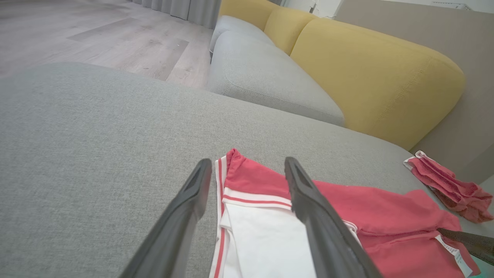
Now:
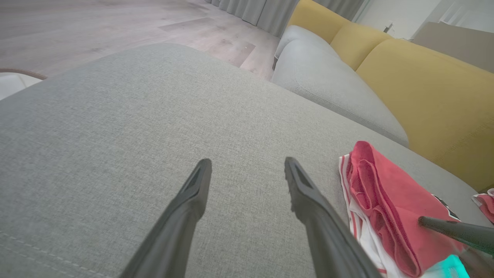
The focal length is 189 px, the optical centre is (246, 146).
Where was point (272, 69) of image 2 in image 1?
[210, 64]
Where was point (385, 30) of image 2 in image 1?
[310, 10]
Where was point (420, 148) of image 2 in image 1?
[355, 121]
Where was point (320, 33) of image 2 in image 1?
[253, 20]
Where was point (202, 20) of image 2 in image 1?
[123, 21]
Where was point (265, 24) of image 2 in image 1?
[196, 16]
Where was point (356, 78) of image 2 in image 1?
[290, 62]
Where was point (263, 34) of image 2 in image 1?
[196, 28]
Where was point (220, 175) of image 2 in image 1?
[96, 246]
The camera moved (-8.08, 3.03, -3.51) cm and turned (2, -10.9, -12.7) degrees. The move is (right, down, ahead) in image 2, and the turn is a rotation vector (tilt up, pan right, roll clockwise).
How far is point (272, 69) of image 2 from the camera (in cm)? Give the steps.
Same point in image 1: (210, 64)
Lens distortion: small
With the camera's turn undone = (210, 64) rotated by (-2, 10.9, 12.7) degrees = (264, 71)
Shift in x = 264 − 272 = -8 px, too small to triangulate
Estimated depth ≈ 187.6 cm
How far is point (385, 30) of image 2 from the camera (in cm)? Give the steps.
Same point in image 1: (310, 10)
Lens distortion: too large to triangulate
Estimated depth ≈ 196.8 cm
